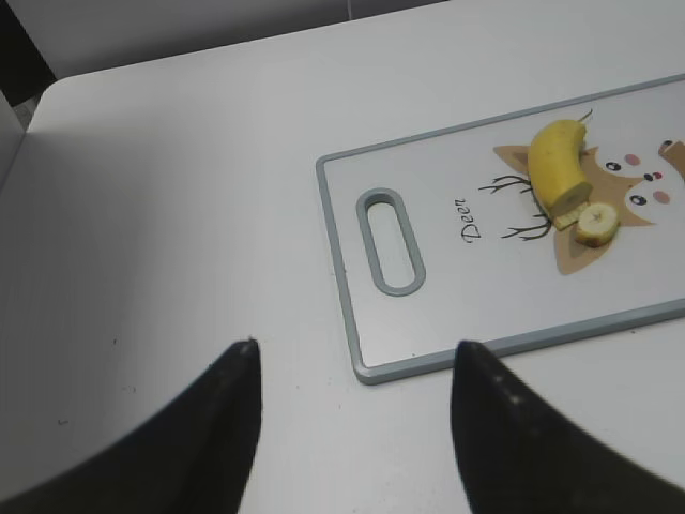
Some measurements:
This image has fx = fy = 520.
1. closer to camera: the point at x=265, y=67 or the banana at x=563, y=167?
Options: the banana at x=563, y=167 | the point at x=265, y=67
the banana at x=563, y=167
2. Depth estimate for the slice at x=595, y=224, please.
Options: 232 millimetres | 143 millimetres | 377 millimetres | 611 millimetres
377 millimetres
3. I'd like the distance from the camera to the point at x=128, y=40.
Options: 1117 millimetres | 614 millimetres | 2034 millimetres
614 millimetres
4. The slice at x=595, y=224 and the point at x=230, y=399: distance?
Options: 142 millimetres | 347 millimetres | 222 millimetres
347 millimetres
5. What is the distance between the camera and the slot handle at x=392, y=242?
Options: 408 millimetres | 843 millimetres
408 millimetres
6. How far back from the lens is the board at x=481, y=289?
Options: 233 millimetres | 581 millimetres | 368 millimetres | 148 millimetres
368 millimetres
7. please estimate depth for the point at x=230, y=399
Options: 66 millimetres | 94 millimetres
94 millimetres
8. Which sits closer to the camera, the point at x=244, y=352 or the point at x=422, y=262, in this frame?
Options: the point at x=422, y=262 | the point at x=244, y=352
the point at x=244, y=352
